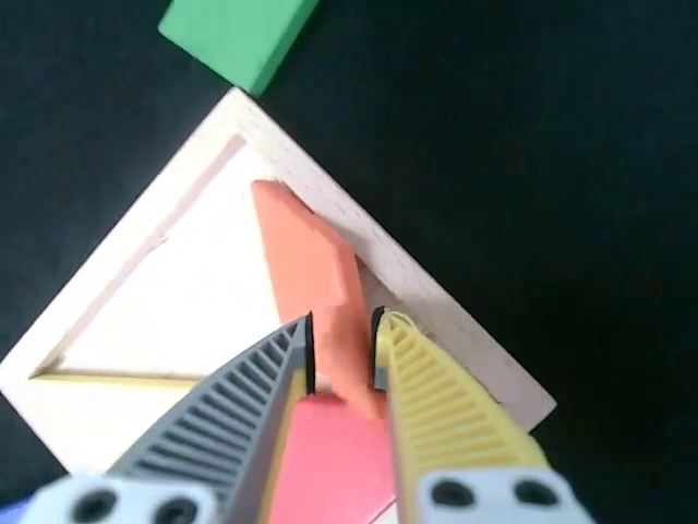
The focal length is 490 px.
- From this vantage point, how far off is point (634, 340)? No need to be exact.
- 128 mm
- How far does point (360, 203) sit from point (368, 223)? No need to be exact.
- 6 mm
- Depth of point (89, 37) from the viewer? No need to be exact.
- 151 mm
- Where along the depth axis is point (225, 354), counting from the camera? No need to be exact.
- 148 mm
- Say whether point (360, 203) is located less than 100 mm from the camera that shot this. Return a boolean.
- false
- Where along the depth axis is point (368, 223), counting from the camera? No need to be exact.
- 137 mm
- i need the depth for point (398, 16)
No need to be exact.
- 135 mm
- How far off is point (84, 100) from whoever took this picture? No need to be exact.
- 152 mm
